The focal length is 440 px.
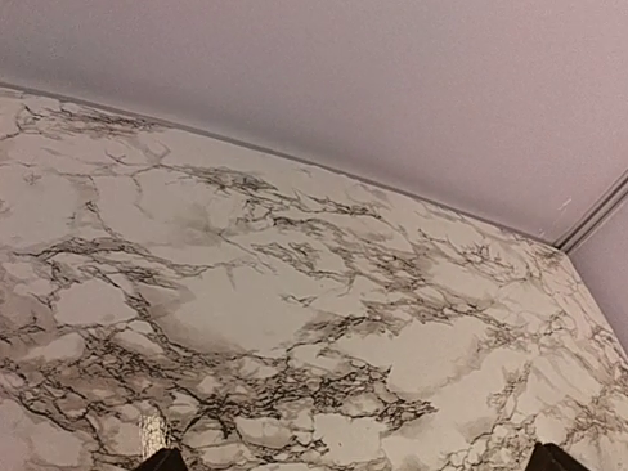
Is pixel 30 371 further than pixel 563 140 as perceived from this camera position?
No

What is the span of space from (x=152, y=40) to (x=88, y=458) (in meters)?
0.396

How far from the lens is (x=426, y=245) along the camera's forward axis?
54.3cm

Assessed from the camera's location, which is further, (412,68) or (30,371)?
(412,68)

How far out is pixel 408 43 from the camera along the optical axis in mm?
476

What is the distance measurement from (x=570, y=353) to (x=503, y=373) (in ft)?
0.640

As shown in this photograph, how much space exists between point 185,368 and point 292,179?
0.278 m

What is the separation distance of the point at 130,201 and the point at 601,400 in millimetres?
638

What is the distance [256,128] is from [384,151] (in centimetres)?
18.1

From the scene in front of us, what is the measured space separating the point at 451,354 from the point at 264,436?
0.229 meters

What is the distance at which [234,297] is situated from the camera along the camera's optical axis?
1.116ft

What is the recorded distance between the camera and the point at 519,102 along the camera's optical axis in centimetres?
56.4

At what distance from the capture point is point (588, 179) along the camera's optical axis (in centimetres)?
71.9

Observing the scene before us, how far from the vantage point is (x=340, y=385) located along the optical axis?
328 millimetres

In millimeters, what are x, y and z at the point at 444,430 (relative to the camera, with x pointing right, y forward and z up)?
(111, 338, -169)

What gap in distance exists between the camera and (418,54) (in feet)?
1.609

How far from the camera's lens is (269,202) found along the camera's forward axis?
44.8 centimetres

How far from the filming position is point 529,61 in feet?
1.694

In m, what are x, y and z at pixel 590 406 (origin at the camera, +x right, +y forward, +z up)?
(0.367, 0.468, -0.229)

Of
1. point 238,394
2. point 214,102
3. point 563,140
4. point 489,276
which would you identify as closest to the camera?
point 238,394

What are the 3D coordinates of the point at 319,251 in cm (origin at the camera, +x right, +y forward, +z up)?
(0.6, 43.1, -1.6)

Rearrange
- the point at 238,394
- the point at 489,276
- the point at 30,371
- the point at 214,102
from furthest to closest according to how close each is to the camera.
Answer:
the point at 489,276, the point at 214,102, the point at 238,394, the point at 30,371

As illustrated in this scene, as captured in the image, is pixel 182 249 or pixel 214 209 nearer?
pixel 182 249
